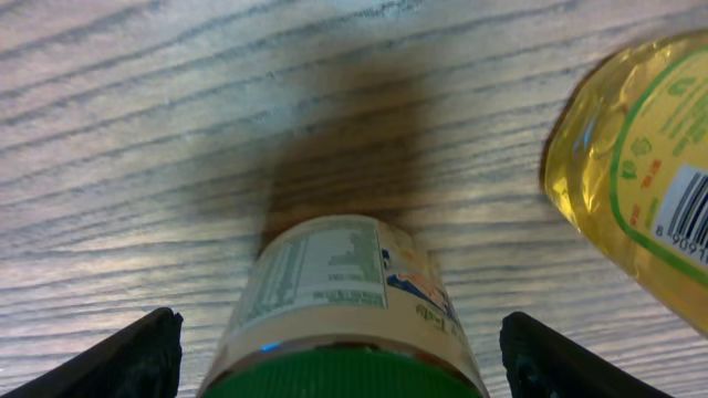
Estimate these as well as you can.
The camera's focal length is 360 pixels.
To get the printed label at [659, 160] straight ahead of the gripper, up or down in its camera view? up
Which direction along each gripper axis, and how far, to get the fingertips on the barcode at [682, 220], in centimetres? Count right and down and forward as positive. [6.5, -3.8, -1.0]
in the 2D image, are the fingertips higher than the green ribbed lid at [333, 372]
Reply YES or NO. YES
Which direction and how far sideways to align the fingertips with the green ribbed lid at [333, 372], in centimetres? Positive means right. -0.3
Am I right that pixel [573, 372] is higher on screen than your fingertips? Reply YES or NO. NO
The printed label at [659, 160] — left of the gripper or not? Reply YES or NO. NO
